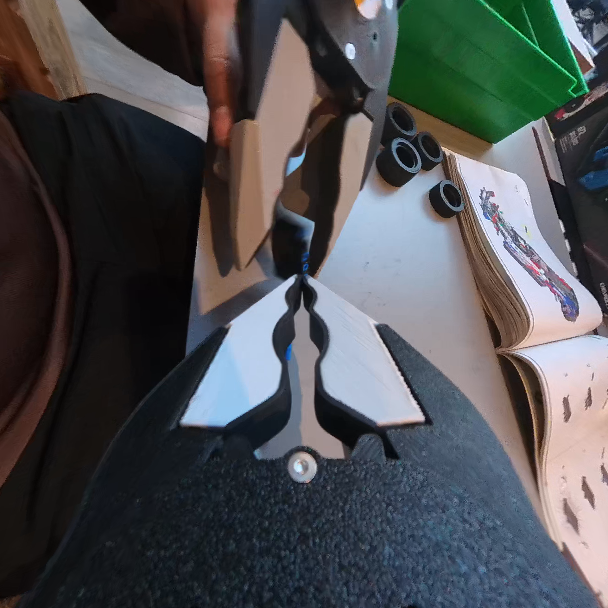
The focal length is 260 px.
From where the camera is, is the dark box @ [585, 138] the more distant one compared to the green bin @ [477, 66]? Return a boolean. true
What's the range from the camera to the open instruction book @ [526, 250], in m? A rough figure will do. about 0.33 m
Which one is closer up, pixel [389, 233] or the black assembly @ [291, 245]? the black assembly @ [291, 245]
